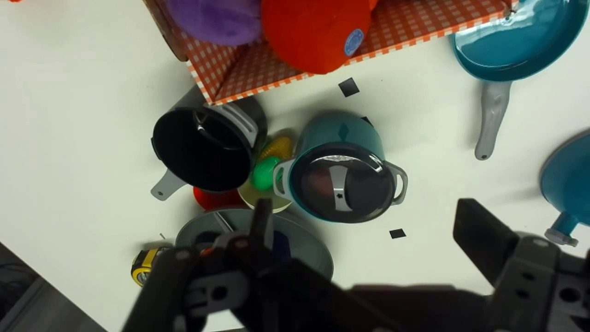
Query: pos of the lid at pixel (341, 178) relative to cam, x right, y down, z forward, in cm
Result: [4.7, 1.2, 35.3]
